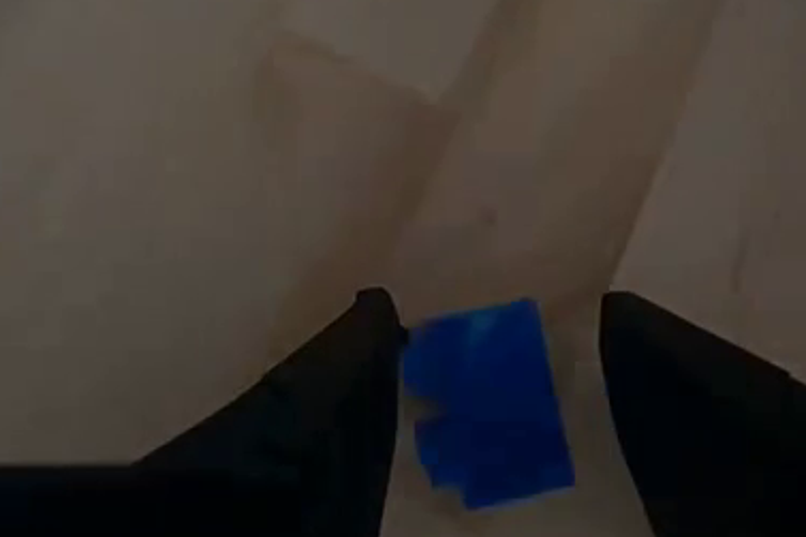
<question>To get my fingers lined up with the blue brick, which way and how far do I move sideways?</question>
<answer>left: 0.2 cm</answer>
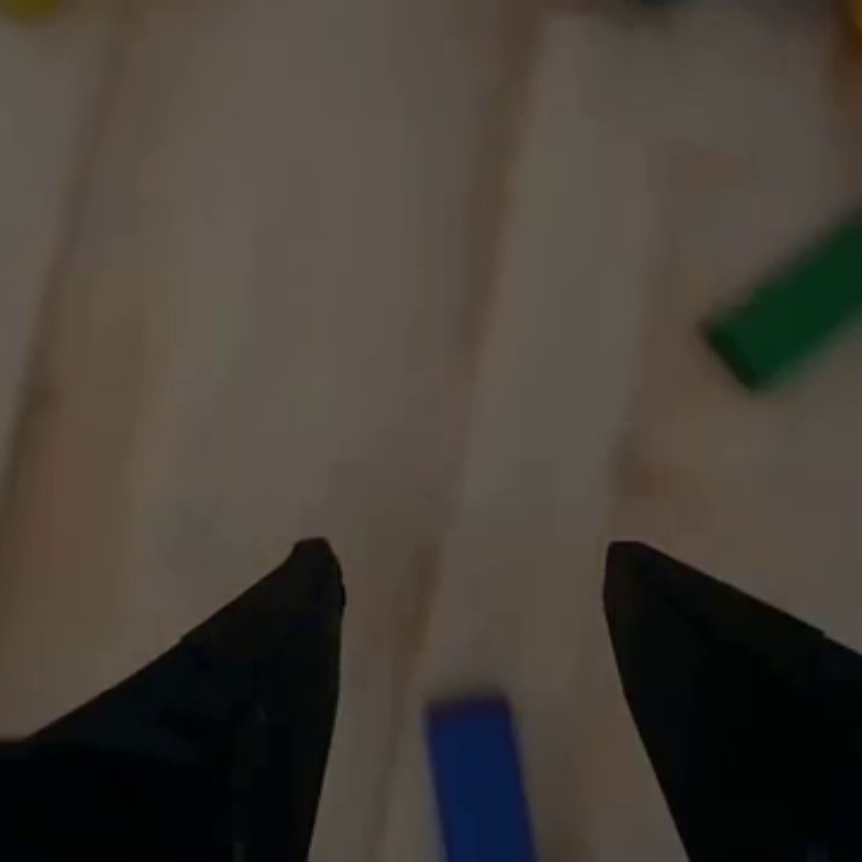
<question>To get my fingers lined up with the green bar, which way and how far do I move sideways?</question>
<answer>right: 11.2 cm</answer>
